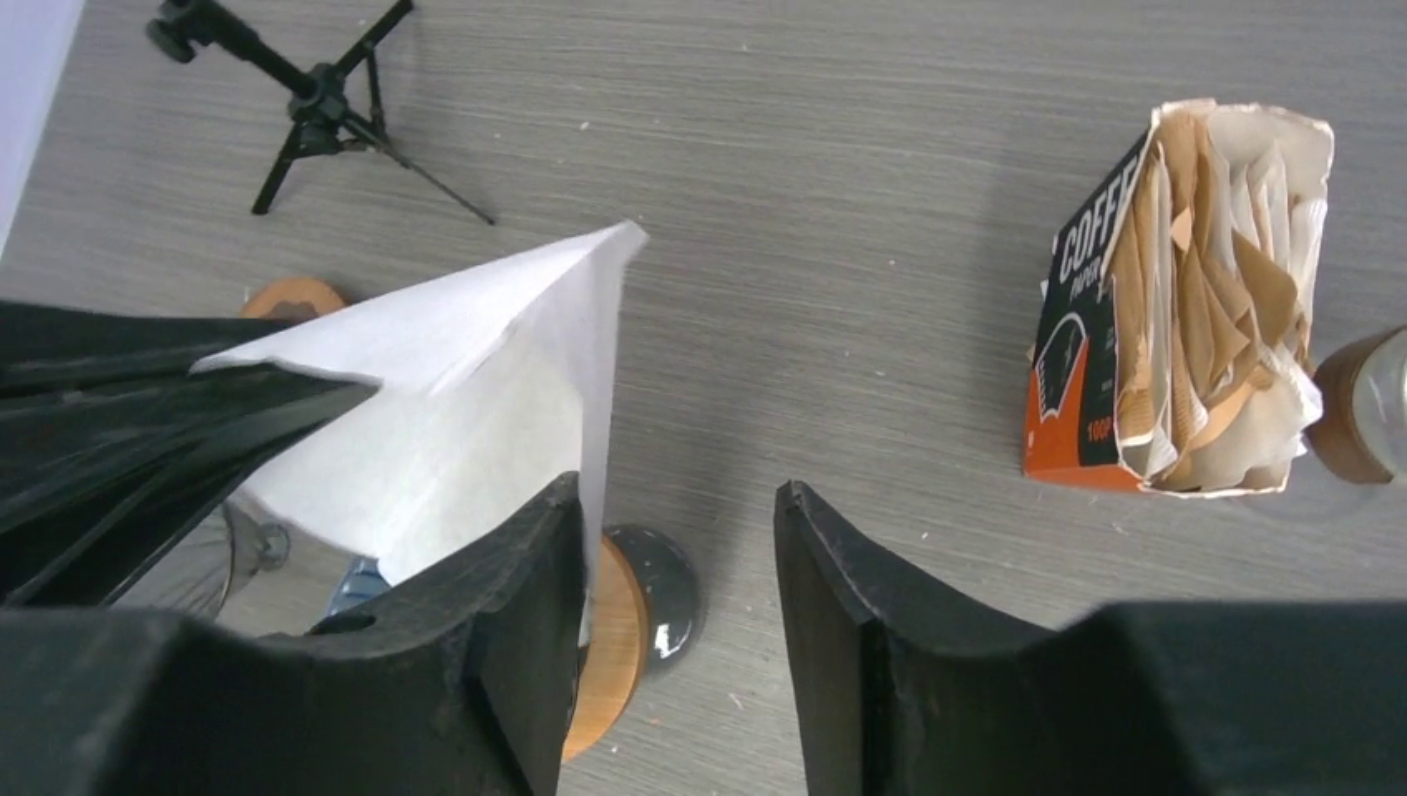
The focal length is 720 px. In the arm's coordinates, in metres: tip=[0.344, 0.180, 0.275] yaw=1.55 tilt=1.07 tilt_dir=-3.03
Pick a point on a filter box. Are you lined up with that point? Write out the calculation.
Filter box: at (1187, 315)
Going straight down, the gripper lands at: (798, 522)
Offset right in the picture ≈ 0.149 m
Offset up in the picture ≈ 0.066 m
Picture right, in the arm's axes = (cos(yaw), sin(yaw)) = (cos(1.55), sin(1.55)) = (0.021, 1.000)
Picture up, in the arm's axes = (-sin(yaw), cos(yaw)) = (-1.000, 0.021)
Move = offset right × picture right + offset up × picture up = 0.149 × (0.021, 1.000) + 0.066 × (-1.000, 0.021) = (-0.063, 0.150) m
Target = tip + move = (0.344, 0.180) + (-0.063, 0.150) = (0.281, 0.330) m
Distance to move = √((-0.063)² + 0.150²) = 0.163 m
Lined up (within 0.02 m)? 0.163 ≥ 0.02, so no
